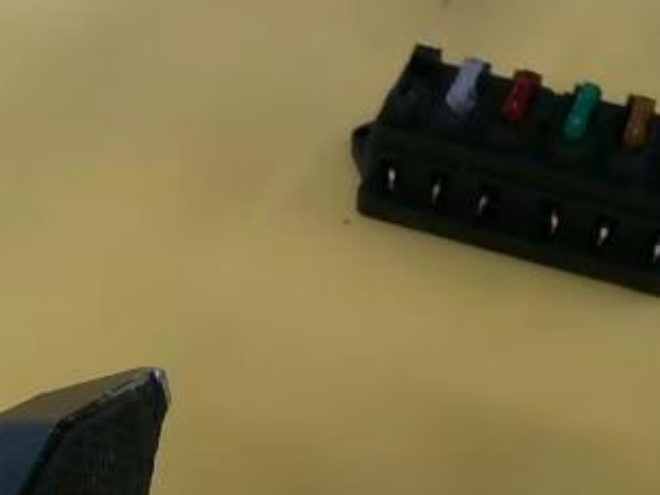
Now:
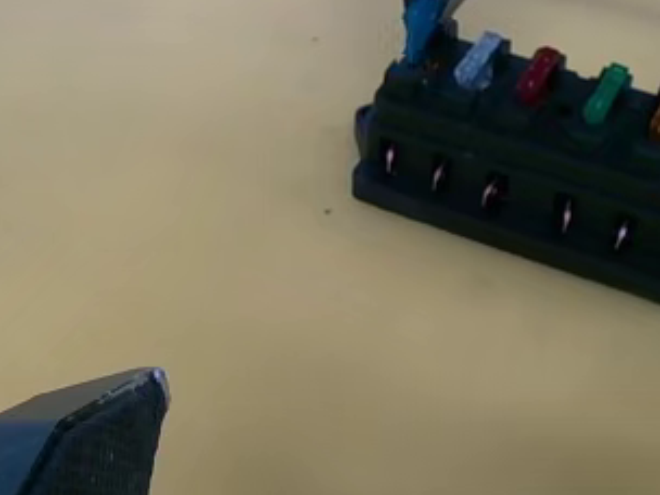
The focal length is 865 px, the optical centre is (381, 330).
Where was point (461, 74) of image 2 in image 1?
[452, 100]
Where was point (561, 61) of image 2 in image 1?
[538, 81]
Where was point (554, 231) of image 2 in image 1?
[543, 233]
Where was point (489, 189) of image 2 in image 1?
[483, 200]
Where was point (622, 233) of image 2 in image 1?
[603, 233]
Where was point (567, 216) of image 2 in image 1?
[554, 220]
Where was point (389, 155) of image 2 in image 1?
[391, 174]
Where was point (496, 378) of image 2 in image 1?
[494, 366]
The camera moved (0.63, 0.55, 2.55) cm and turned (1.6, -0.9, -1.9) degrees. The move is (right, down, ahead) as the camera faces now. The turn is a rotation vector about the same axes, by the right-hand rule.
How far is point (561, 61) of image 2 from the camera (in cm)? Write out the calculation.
Same point in image 1: (538, 81)
Lens distortion: small
Corrected for the turn = (538, 81) rotated by (-1.6, 0.9, 1.9) degrees = (559, 112)
Parallax in y = 112 - 61 = 51 px
Pixels from centre = 112 - 330 = -218 px
Depth = (focal length · move down - pixels from centre · move ahead) / parallax = (865 · 0.55 - (-218) · 2.55) / 51 = (475.75 - (-555.9)) / 51 = 1031.65 / 51 = 20.2 cm
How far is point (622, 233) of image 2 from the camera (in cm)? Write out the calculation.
Same point in image 1: (603, 233)
Lens distortion: small
Corrected for the turn = (603, 233) rotated by (-1.6, 0.9, 1.9) degrees = (620, 265)
Parallax in y = 265 - 233 = 32 px
Pixels from centre = 265 - 330 = -65 px
Depth = (focal length · move down - pixels from centre · move ahead) / parallax = (865 · 0.55 - (-65) · 2.55) / 32 = (475.75 - (-165.75)) / 32 = 641.5 / 32 = 20.0 cm
